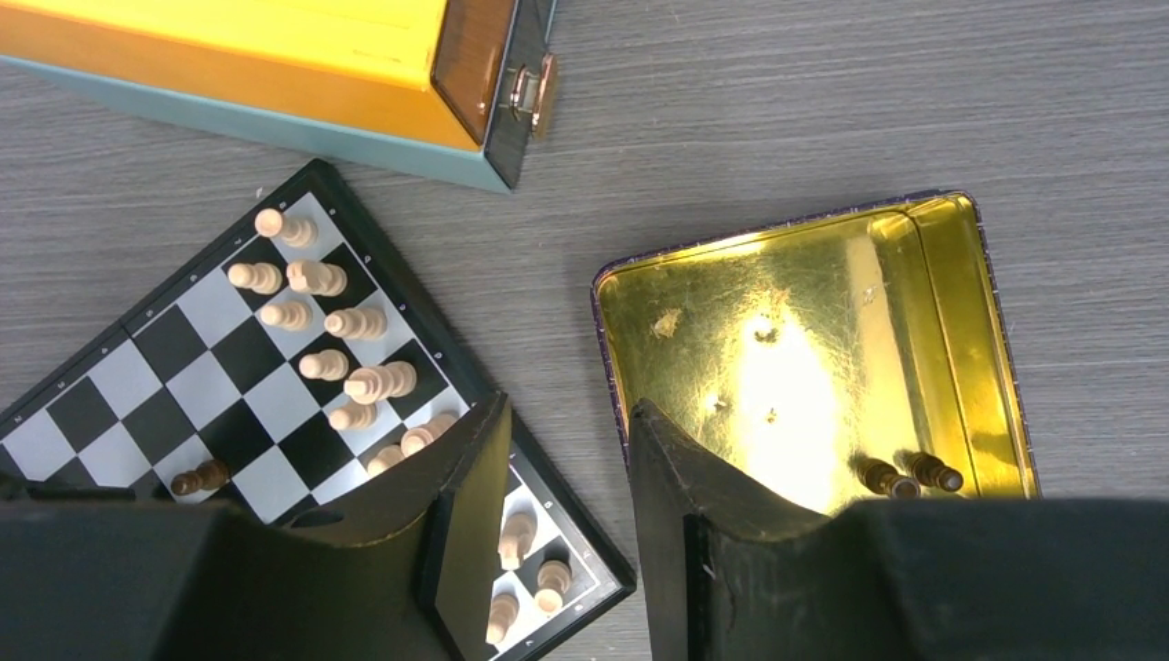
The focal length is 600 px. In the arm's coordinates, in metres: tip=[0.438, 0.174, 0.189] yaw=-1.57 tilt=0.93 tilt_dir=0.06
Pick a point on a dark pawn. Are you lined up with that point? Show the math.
Dark pawn: pixel (931, 471)
Going straight down, the gripper lands at: (596, 389)
Offset right in the image: about 0.163 m
Offset up in the image: about -0.040 m
Image right, in the arm's axes = (cos(yaw), sin(yaw)) = (cos(-1.57), sin(-1.57)) = (0.001, -1.000)
Image up, in the arm's axes = (-sin(yaw), cos(yaw)) = (1.000, 0.001)
Move = offset right * image right + offset up * image up = 0.163 * (0.001, -1.000) + (-0.040) * (1.000, 0.001) = (-0.040, -0.163) m
Target = tip + move = (0.438, 0.174) + (-0.040, -0.163) = (0.398, 0.011) m
Distance to move = sqrt((-0.040)^2 + (-0.163)^2) = 0.168 m
Lined up (within 0.02 m)? 0.168 >= 0.02, so no
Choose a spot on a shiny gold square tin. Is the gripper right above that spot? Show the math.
Shiny gold square tin: pixel (801, 331)
Going straight down, the gripper lands at: (596, 389)
Offset right in the image: about 0.107 m
Offset up in the image: about 0.030 m
Image right, in the arm's axes = (cos(yaw), sin(yaw)) = (cos(-1.57), sin(-1.57)) = (0.001, -1.000)
Image up, in the arm's axes = (-sin(yaw), cos(yaw)) = (1.000, 0.001)
Move = offset right * image right + offset up * image up = 0.107 * (0.001, -1.000) + 0.030 * (1.000, 0.001) = (0.030, -0.107) m
Target = tip + move = (0.438, 0.174) + (0.030, -0.107) = (0.468, 0.067) m
Distance to move = sqrt(0.030^2 + (-0.107)^2) = 0.111 m
Lined up (within 0.02 m)? 0.111 >= 0.02, so no
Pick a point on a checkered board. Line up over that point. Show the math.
Checkered board: pixel (184, 391)
Going straight down, the gripper lands at: (596, 389)
Offset right in the image: about -0.222 m
Offset up in the image: about 0.000 m
Image right, in the arm's axes = (cos(yaw), sin(yaw)) = (cos(-1.57), sin(-1.57)) = (0.001, -1.000)
Image up, in the arm's axes = (-sin(yaw), cos(yaw)) = (1.000, 0.001)
Move = offset right * image right + offset up * image up = -0.222 * (0.001, -1.000) + 0.000 * (1.000, 0.001) = (0.000, 0.222) m
Target = tip + move = (0.438, 0.174) + (0.000, 0.222) = (0.438, 0.396) m
Distance to move = sqrt(0.000^2 + 0.222^2) = 0.222 m
Lined up already (within 0.02 m)? 0.222 >= 0.02, so no
